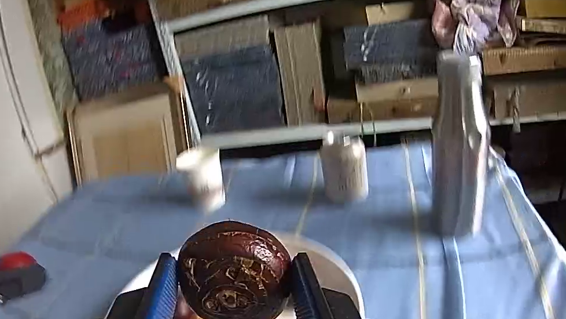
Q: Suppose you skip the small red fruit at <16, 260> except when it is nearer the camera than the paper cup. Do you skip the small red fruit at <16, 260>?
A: no
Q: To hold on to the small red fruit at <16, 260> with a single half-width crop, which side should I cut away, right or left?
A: right
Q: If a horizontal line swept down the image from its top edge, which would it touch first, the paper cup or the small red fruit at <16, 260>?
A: the paper cup
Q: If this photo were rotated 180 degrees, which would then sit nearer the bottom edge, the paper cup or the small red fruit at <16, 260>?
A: the paper cup
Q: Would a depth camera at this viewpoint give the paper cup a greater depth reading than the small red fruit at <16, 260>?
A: yes
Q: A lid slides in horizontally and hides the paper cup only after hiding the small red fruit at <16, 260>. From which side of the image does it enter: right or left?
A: left
